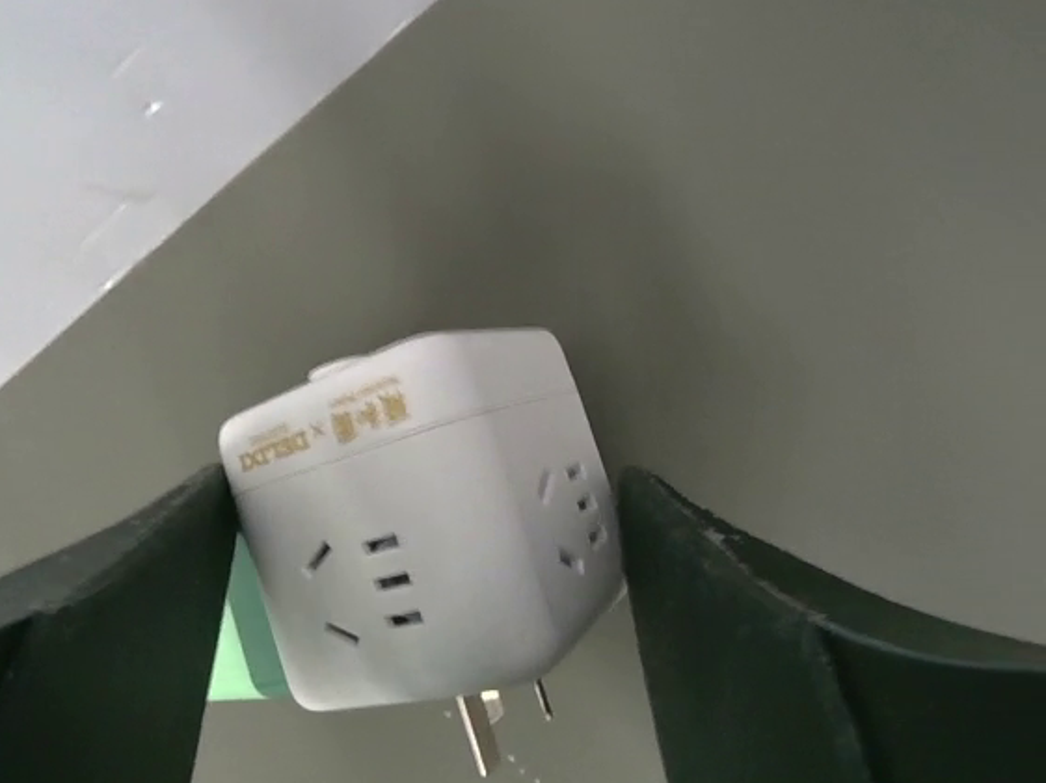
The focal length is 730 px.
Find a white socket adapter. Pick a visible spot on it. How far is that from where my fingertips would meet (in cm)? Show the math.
Where the fingertips would meet: pixel (432, 480), depth ≈ 14.9 cm
White socket adapter: pixel (423, 495), depth ≈ 11.6 cm
Ahead = object depth − fingertip depth = 11.6 − 14.9 = -3.3 cm
Right of the fingertips ≈ -0.1 cm
Down from the fingertips ≈ -0.2 cm
Straight-line distance = √(ahead² + right² + down²) = √((-3.3)² + (-0.1)² + (-0.2)²) = 3.3 cm
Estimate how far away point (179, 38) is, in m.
0.149
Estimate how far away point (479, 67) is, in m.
0.176
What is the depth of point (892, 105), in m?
0.146
